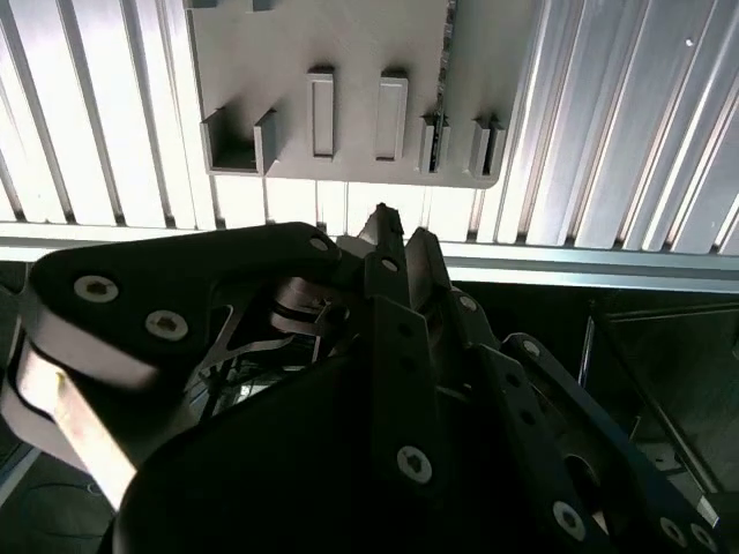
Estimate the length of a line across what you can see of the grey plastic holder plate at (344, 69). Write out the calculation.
Actual size: about 20.9 cm
Edges: (201, 94), (514, 94)
Size in pixels = 514 - 201 = 313 px
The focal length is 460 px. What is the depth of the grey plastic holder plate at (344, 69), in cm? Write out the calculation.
Depth = focal length * actual size / size in pixels = 460 * 20.9 / 313 = 30.7 cm
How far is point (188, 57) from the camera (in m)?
0.299
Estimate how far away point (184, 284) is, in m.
0.083
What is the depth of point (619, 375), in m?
1.324
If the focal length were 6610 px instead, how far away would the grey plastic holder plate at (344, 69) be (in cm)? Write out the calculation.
Depth = focal length * actual size / size in pixels = 6610 * 20.9 / 313 = 441.4 cm
